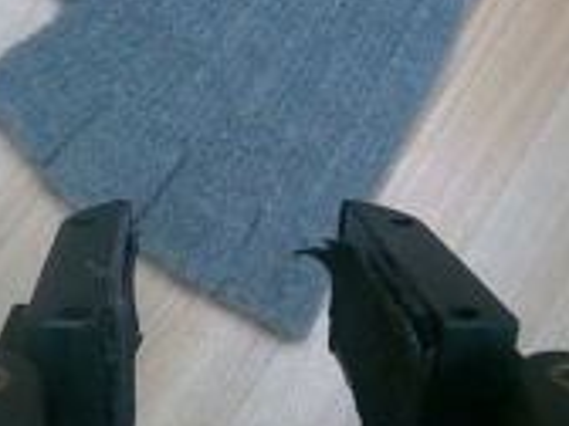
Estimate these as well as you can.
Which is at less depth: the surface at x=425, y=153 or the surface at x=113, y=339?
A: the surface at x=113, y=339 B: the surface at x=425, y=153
A
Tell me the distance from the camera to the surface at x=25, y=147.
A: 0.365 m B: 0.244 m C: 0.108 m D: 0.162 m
D
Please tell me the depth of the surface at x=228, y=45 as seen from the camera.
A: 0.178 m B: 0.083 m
A
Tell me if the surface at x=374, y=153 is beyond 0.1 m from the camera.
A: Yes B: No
A
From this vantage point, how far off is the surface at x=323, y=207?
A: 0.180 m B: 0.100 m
A
